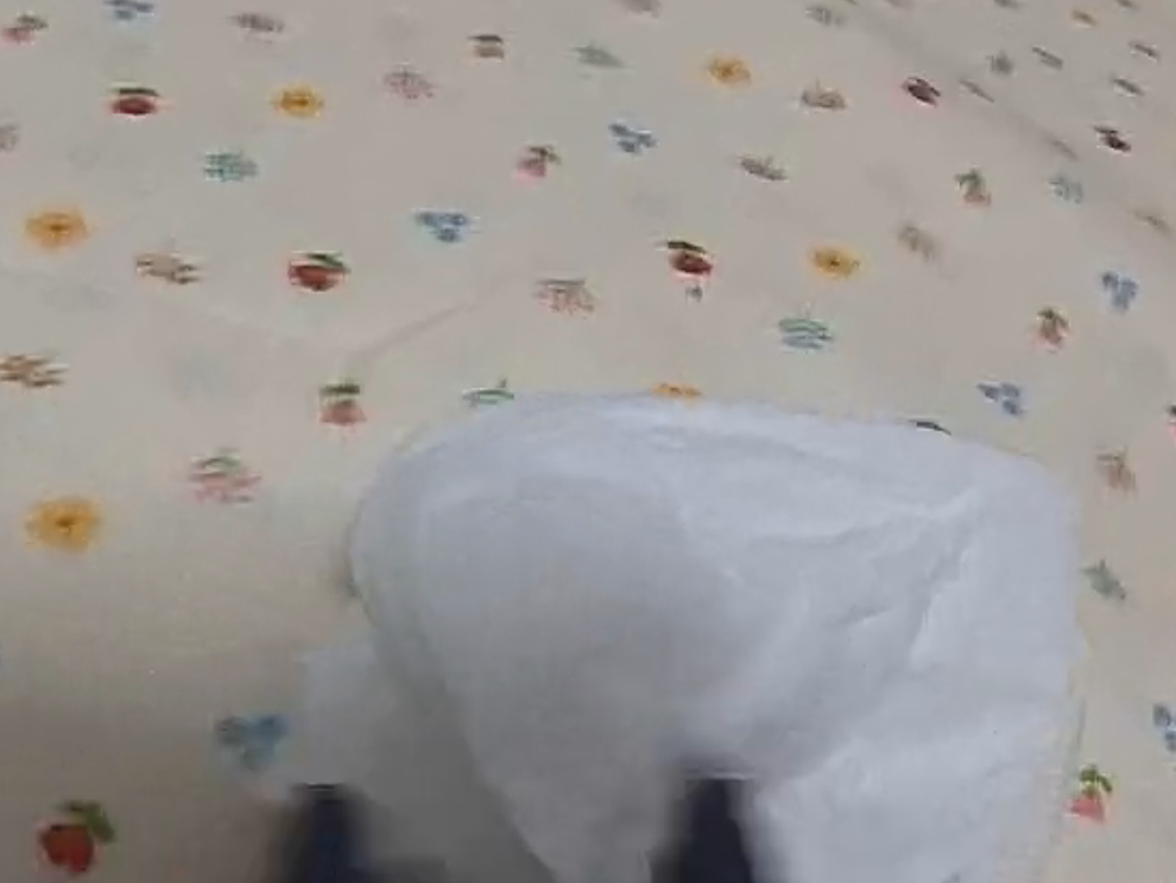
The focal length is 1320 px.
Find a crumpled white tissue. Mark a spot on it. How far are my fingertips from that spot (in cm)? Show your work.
Where the fingertips would meet: pixel (510, 836), depth ≈ 13.1 cm
Crumpled white tissue: pixel (710, 665), depth ≈ 12.0 cm
Ahead = object depth - fingertip depth = 12.0 - 13.1 = -1.1 cm
Right of the fingertips ≈ 1.8 cm
Down from the fingertips ≈ -1.9 cm
Straight-line distance = sqrt(ahead^2 + right^2 + down^2) = sqrt((-1.1)^2 + 1.8^2 + (-1.9)^2) = 2.8 cm
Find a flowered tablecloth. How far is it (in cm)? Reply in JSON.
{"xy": [88, 151], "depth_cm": 18.4}
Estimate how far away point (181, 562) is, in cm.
14.6
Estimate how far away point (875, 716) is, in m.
0.125
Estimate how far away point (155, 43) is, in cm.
20.3
